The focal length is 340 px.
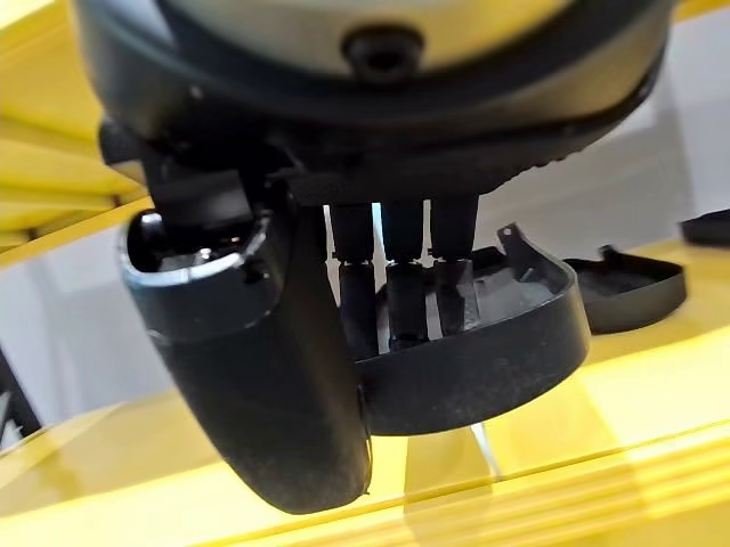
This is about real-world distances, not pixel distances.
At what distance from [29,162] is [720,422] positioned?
1.712ft

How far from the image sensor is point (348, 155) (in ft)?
0.186

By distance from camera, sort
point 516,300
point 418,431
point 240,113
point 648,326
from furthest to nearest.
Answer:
point 648,326
point 516,300
point 418,431
point 240,113

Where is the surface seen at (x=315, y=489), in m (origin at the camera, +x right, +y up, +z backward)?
(-0.010, -0.042, -0.070)

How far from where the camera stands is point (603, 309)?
0.338m

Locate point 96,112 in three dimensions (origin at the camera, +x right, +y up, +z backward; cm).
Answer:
(-20.5, 13.2, -26.4)

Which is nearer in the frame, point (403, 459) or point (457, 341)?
point (457, 341)

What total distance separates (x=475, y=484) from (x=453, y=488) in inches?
0.55

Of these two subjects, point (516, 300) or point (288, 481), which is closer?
point (288, 481)

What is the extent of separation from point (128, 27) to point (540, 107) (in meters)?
0.056

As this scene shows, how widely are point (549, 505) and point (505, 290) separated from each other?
135mm

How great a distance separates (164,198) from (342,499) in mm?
67

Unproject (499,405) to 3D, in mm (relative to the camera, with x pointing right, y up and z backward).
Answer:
(35, -31, -89)

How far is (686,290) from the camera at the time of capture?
1.098 ft

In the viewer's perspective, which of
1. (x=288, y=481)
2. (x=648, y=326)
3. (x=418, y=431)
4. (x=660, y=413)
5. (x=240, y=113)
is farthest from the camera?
(x=648, y=326)

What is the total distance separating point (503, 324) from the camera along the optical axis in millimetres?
85

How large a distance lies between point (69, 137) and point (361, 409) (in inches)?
13.46

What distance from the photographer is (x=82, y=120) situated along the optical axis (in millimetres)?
267

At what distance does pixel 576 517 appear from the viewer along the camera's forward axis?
20.5 centimetres

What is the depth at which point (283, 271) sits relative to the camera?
0.179 ft

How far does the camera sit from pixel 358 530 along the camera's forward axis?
21.6cm

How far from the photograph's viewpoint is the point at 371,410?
9.0cm

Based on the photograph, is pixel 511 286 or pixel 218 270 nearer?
pixel 218 270
